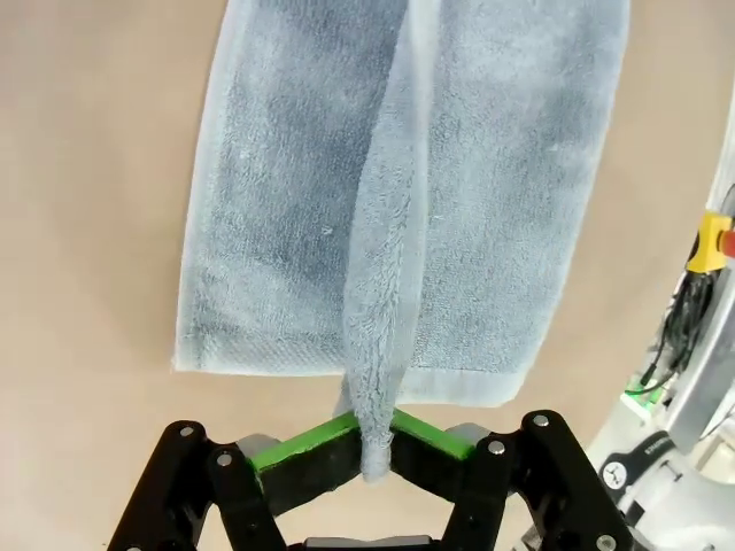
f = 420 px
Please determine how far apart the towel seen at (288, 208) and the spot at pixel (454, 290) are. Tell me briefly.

I'd say 0.087 m.

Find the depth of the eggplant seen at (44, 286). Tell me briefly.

I don't see any eggplant in this image.

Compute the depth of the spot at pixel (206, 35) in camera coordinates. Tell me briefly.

0.116 m.

